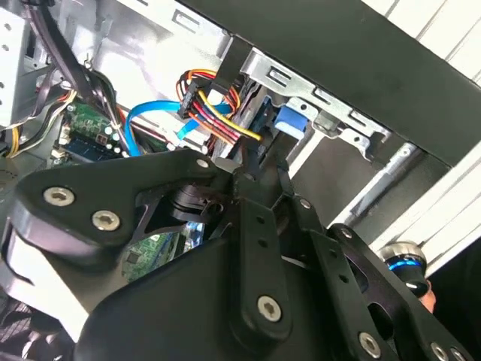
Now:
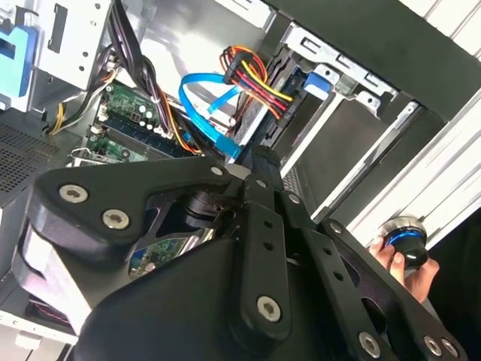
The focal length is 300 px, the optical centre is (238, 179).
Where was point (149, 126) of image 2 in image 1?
[116, 150]
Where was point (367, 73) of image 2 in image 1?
[352, 110]
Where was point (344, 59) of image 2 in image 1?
[322, 92]
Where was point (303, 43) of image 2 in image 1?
[269, 74]
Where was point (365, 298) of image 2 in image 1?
on the gripper
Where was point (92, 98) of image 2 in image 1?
[52, 117]
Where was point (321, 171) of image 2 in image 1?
hidden
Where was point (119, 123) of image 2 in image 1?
[83, 146]
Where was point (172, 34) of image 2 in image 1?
[139, 48]
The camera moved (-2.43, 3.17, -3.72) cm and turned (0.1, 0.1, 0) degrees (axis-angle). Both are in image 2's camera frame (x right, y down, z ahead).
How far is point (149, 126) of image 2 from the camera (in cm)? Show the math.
Same point in image 1: (116, 150)
Lens distortion: small
Without the rotation = (116, 150) rotated by (-0.1, -0.1, 0) degrees = (115, 151)
Disparity in x = 115 - 149 = -34 px
Pixels from centre = 115 - 238 = -123 px
Depth = (focal length * move right - pixels from centre * move ahead) / disparity = (300 * (-2.43) - (-123) * (-3.72)) / (-34) = (-729 - 457.56) / (-34) = -1186.56 / (-34) = 34.9 cm
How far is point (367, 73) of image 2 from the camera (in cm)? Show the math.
Same point in image 1: (352, 110)
Lens distortion: small
Without the rotation = (352, 110) rotated by (-0.1, -0.1, 0) degrees = (351, 111)
Disparity in y = 111 - 73 = 38 px
Pixels from centre = 111 - 179 = -68 px
Depth = (focal length * move down - pixels from centre * move ahead) / disparity = (300 * 3.17 - (-68) * (-3.72)) / 38 = (951 - 252.96) / 38 = 698.04 / 38 = 18.4 cm
